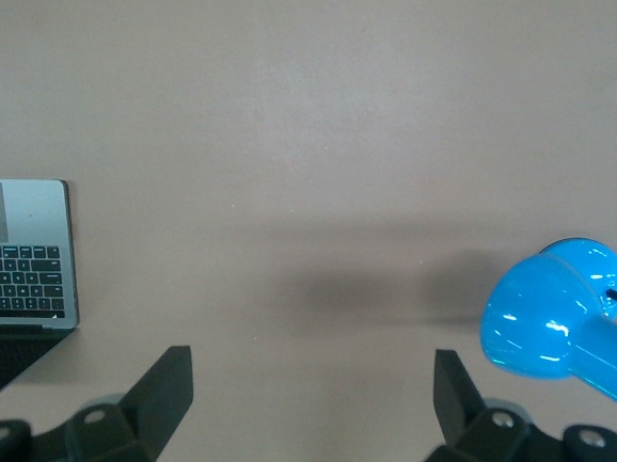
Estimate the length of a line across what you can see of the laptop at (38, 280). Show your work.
True size ≈ 23.3 cm
Edge pixels: (38, 179), (38, 357)
Apparent size = 357 − 179 = 178 px
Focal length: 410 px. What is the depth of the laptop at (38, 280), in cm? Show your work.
Depth = focal length × true size / apparent size = 410 × 23.3 / 178 = 53.7 cm
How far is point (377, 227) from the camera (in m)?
0.56
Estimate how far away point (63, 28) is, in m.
0.53
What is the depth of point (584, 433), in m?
0.10
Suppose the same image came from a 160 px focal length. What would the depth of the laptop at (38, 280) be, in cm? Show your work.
Depth = focal length × true size / apparent size = 160 × 23.3 / 178 = 20.9 cm
